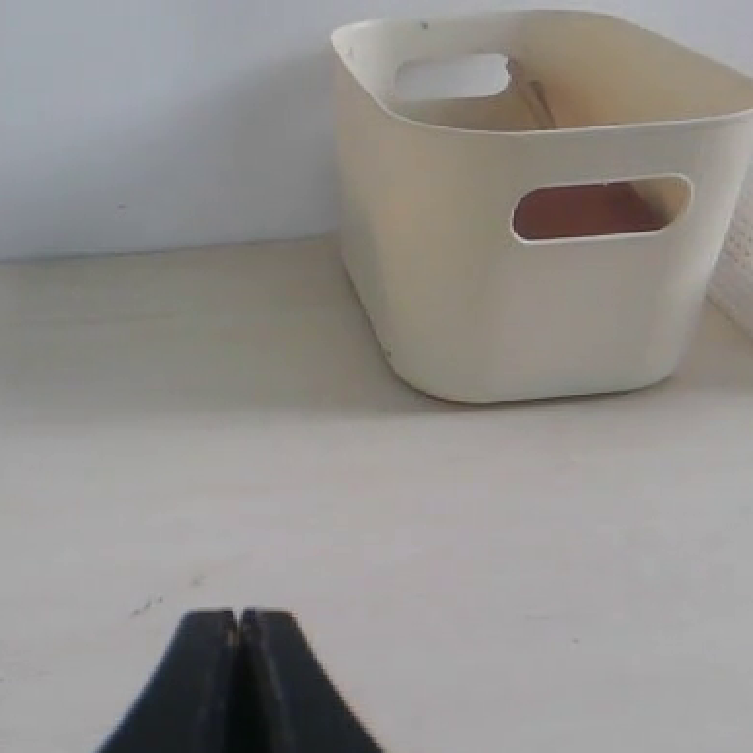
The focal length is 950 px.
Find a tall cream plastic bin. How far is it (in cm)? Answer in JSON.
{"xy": [483, 312], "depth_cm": 45.7}
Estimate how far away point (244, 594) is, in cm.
38.2
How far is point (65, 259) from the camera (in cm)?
67.2
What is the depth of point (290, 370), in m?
0.529
